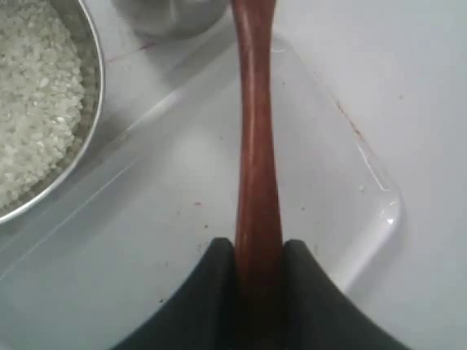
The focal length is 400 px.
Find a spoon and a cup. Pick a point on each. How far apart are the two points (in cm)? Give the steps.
Spoon: at (254, 146), depth: about 10.7 cm
Cup: at (172, 16), depth: about 22.2 cm
Offset in the image plane: about 9.2 cm
Depth offset = 22.2 - 10.7 = 11.5 cm
Distance = sqrt(offset in the image plane^2 + depth offset^2) = sqrt(9.2^2 + 11.5^2) = 14.7 cm
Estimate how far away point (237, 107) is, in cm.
28.5
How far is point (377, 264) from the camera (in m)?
0.332
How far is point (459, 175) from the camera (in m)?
0.384
